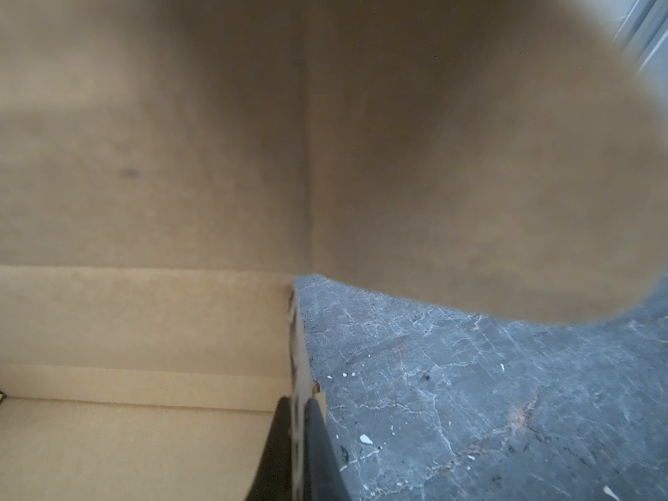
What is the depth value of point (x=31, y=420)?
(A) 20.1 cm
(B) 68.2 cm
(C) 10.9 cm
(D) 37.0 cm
(A) 20.1 cm

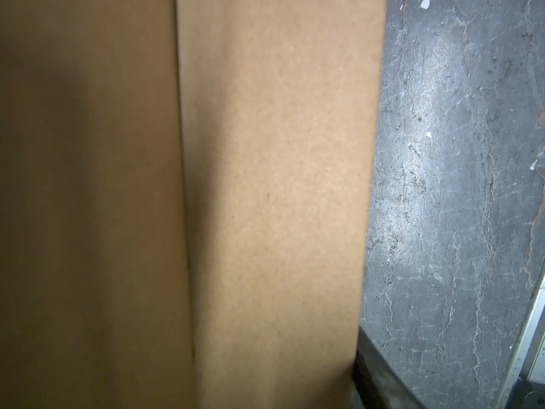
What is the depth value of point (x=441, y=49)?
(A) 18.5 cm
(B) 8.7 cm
(A) 18.5 cm

